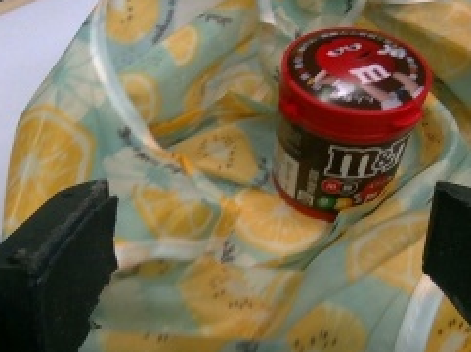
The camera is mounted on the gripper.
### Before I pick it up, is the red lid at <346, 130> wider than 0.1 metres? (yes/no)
No

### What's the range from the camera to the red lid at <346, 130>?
6.8 inches

